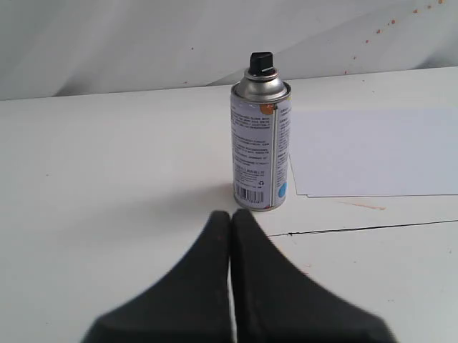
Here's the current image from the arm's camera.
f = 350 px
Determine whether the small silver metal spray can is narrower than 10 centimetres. Yes
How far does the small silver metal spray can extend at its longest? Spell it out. Seventeen centimetres
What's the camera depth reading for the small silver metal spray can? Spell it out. Thirty-four centimetres
